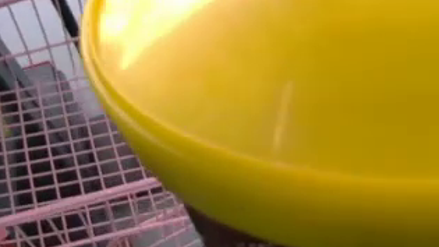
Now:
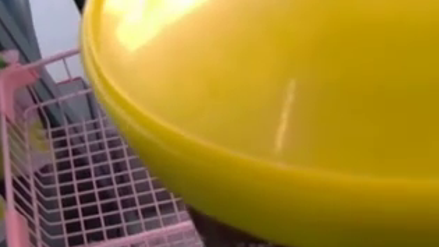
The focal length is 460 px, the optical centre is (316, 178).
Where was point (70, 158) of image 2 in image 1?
[21, 124]
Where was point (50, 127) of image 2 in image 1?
out of view
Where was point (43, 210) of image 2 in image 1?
out of view
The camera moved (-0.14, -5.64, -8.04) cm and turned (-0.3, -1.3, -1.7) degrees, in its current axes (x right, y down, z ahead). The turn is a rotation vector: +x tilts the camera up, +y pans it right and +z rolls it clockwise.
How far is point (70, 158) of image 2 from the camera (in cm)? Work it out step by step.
In image 1: (21, 124)
Lens distortion: small
Corrected for the turn = (21, 124) rotated by (0.3, 1.3, 1.7) degrees = (37, 114)
Shift in y = 114 - 158 = -44 px
Pixels from centre = 114 - 178 = -64 px
Depth = (focal length * move down - pixels from centre * move ahead) / shift = (460 * (-5.64) - (-64) * (-8.04)) / (-44) = (-2594.4 - 514.56) / (-44) = -3108.96 / (-44) = 70.7 cm
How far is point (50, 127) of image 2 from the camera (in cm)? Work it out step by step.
In image 1: out of view, so can't triangulate
Depth by eye: about 72.3 cm
